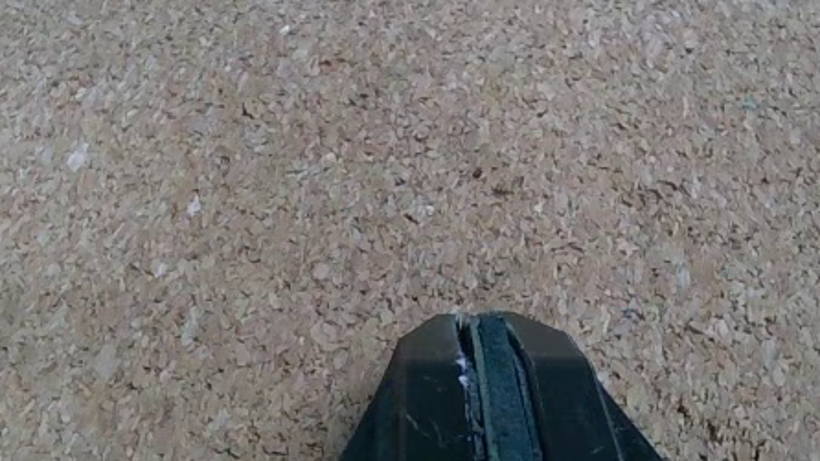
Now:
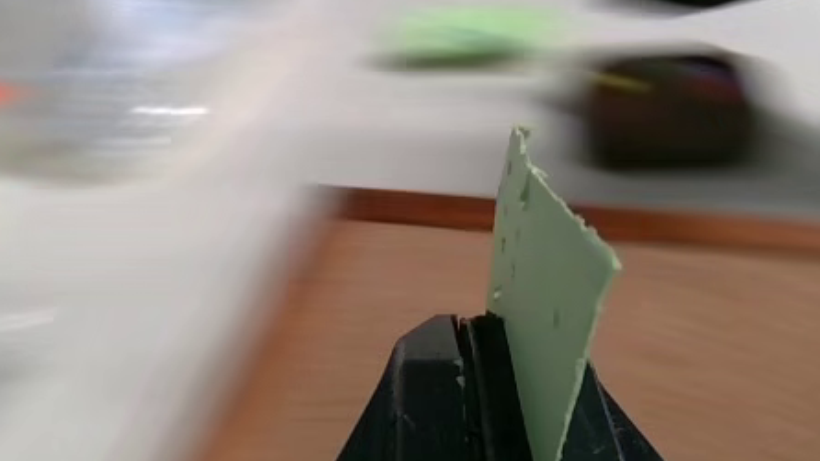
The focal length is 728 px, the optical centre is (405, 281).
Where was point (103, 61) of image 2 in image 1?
out of view
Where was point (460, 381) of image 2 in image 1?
on the gripper
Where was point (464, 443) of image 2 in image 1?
on the gripper
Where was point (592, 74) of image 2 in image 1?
out of view
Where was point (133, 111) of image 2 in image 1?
out of view
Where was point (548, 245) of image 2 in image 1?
moved
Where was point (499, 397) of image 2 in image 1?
on the gripper
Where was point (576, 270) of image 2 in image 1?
moved
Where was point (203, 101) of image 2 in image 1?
out of view
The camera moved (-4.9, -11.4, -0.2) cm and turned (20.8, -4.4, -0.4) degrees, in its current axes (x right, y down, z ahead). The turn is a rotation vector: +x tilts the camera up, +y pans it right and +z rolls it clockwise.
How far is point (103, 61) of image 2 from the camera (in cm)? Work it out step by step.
Match in image 1: out of view, so can't triangulate
Estimated depth ~ 37.2 cm
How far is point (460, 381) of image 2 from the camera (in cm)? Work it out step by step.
Match in image 1: it moves with the camera, so can't triangulate
Estimated depth ~ 7.4 cm
